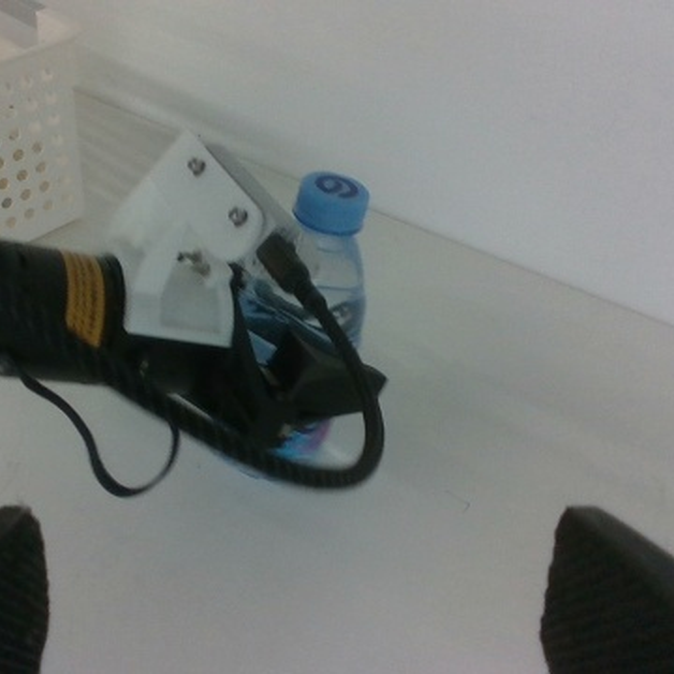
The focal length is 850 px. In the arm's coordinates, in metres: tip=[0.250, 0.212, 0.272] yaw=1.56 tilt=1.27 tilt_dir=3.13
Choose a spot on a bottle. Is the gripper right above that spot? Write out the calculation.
Bottle: at (332, 195)
Spot straight below the gripper: below the image
Gap right in the image ≈ 0.024 m
Gap up in the image ≈ 0.228 m
Image right, in the arm's axes = (cos(yaw), sin(yaw)) = (cos(1.56), sin(1.56)) = (0.011, 1.000)
Image up, in the arm's axes = (-sin(yaw), cos(yaw)) = (-1.000, 0.011)
Move = gap right · image right + gap up · image up = 0.024 · (0.011, 1.000) + 0.228 · (-1.000, 0.011) = (-0.228, 0.027) m
Goal = tip + move = (0.250, 0.212) + (-0.228, 0.027) = (0.022, 0.239) m
Length of the move = √((-0.228)² + 0.027²) = 0.230 m
Lined up (within 0.02 m)? 0.230 ≥ 0.02, so no
